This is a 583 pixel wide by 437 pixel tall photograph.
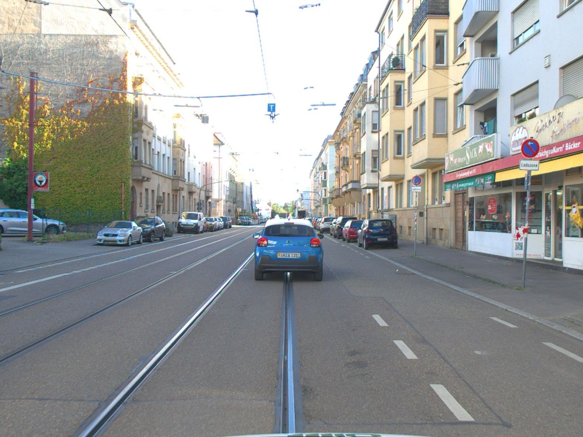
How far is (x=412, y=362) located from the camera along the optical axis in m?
6.58

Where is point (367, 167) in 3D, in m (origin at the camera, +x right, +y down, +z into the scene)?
(6.52, -4.13, 50.13)

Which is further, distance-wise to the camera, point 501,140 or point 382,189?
point 382,189

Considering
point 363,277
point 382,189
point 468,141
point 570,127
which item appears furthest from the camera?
point 382,189

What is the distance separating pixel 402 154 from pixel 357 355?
33.4 meters

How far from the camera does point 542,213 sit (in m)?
19.5

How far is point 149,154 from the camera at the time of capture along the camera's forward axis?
49604 millimetres

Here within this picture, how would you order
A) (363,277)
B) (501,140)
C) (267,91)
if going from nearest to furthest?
(363,277) < (501,140) < (267,91)

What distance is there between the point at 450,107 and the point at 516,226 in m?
9.68

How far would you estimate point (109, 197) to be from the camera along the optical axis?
45189 mm

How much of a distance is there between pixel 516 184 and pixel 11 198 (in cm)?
3809

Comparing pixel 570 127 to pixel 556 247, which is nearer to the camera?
pixel 570 127

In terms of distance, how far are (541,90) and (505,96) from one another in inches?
118

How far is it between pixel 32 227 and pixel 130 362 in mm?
26138

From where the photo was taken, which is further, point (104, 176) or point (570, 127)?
point (104, 176)

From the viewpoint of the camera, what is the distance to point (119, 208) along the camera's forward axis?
45.2 meters

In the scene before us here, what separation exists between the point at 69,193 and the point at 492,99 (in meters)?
33.7

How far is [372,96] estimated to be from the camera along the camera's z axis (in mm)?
54135

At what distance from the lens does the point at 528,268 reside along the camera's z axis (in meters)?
17.8

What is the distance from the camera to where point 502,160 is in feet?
61.6

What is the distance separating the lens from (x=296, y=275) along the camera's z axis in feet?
45.8

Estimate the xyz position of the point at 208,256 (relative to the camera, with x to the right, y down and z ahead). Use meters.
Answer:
(-3.39, 1.49, 24.10)

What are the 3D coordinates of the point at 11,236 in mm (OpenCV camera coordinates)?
(-15514, 944, 32927)
